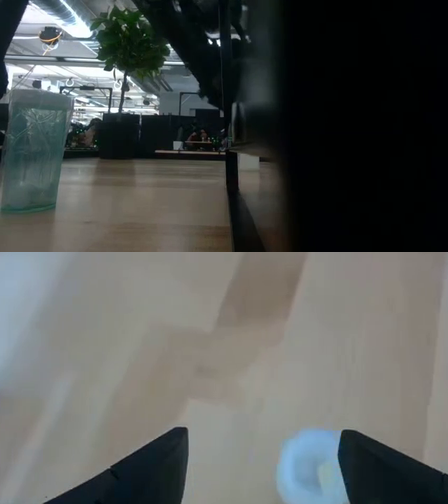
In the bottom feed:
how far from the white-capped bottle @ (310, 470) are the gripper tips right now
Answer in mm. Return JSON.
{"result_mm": 89}

